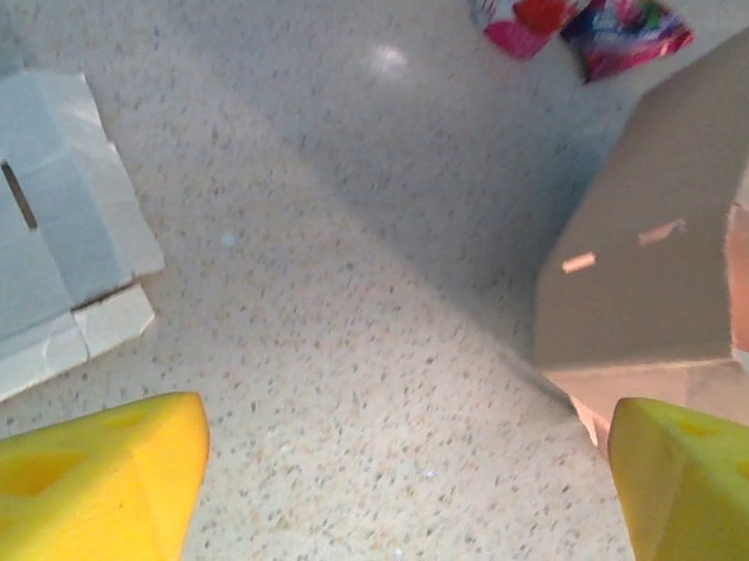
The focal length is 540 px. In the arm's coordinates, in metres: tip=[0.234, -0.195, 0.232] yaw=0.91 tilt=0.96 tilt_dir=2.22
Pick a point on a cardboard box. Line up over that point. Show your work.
Cardboard box: at (701, 249)
Where the gripper would land: (266, 462)
Gap right in the image ≈ 0.114 m
Gap up in the image ≈ 0.061 m
Image right, in the arm's axes = (cos(yaw), sin(yaw)) = (cos(0.91), sin(0.91)) = (0.614, 0.790)
Image up, in the arm's axes = (-sin(yaw), cos(yaw)) = (-0.790, 0.614)
Move = gap right × image right + gap up × image up = 0.114 × (0.614, 0.790) + 0.061 × (-0.790, 0.614) = (0.022, 0.128) m
Goal = tip + move = (0.234, -0.195) + (0.022, 0.128) = (0.256, -0.067) m
Distance to move = √(0.022² + 0.128²) = 0.130 m
Lined up before moving (within 0.02 m)? 0.130 ≥ 0.02, so no
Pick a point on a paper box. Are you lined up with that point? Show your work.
Paper box: at (56, 245)
Where the gripper would land: (266, 462)
Gap right in the image ≈ -0.117 m
Gap up in the image ≈ 0.097 m
Image right, in the arm's axes = (cos(yaw), sin(yaw)) = (cos(0.91), sin(0.91)) = (0.614, 0.790)
Image up, in the arm's axes = (-sin(yaw), cos(yaw)) = (-0.790, 0.614)
Move = gap right × image right + gap up × image up = -0.117 × (0.614, 0.790) + 0.097 × (-0.790, 0.614) = (-0.148, -0.033) m
Goal = tip + move = (0.234, -0.195) + (-0.148, -0.033) = (0.086, -0.228) m
Distance to move = √((-0.148)² + (-0.033)²) = 0.152 m
Lined up (within 0.02 m)? 0.152 ≥ 0.02, so no
